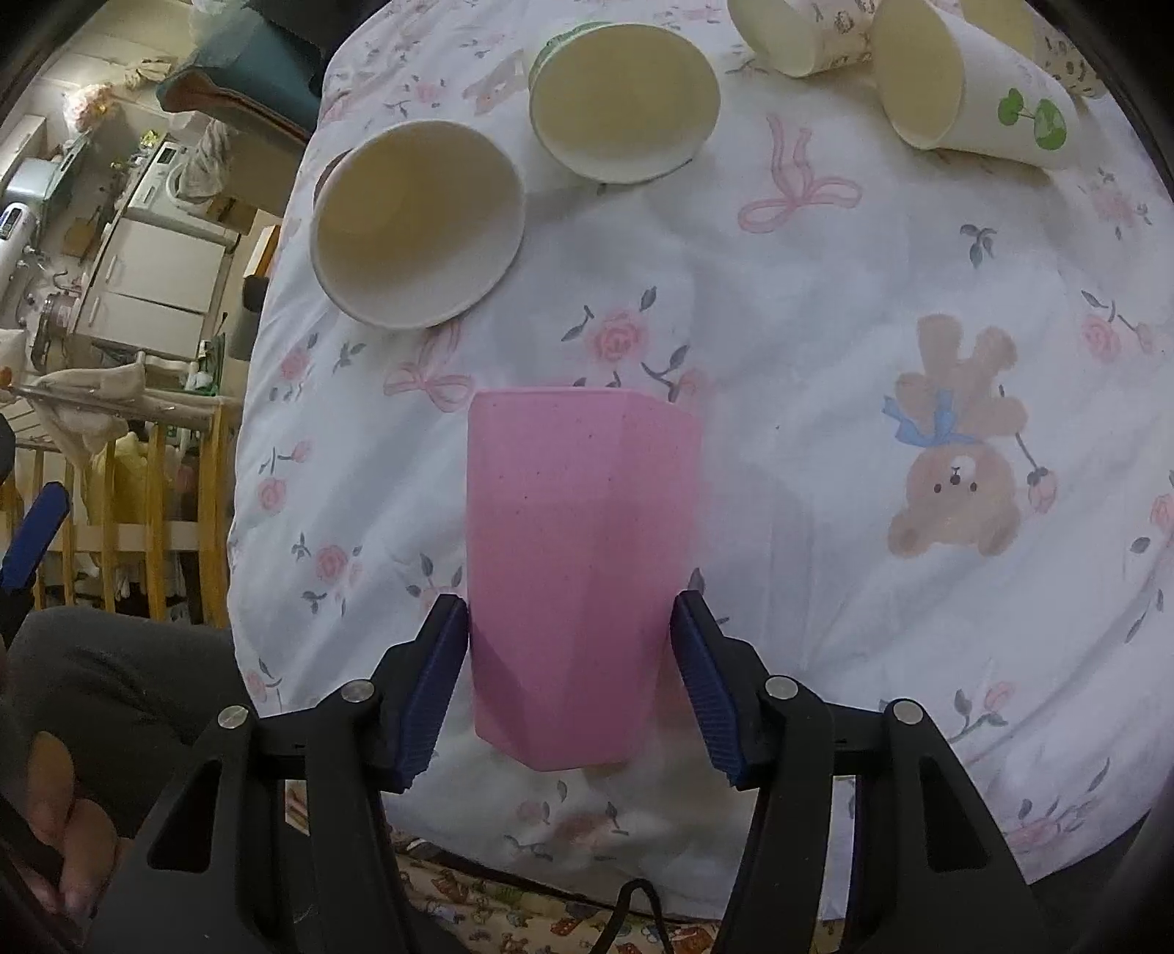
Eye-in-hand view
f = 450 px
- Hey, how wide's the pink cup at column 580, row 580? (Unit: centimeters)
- About 5.5 cm across.
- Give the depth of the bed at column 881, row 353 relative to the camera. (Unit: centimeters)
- About 10.8 cm from the camera.
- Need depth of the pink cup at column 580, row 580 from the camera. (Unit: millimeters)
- Its depth is about 99 mm.
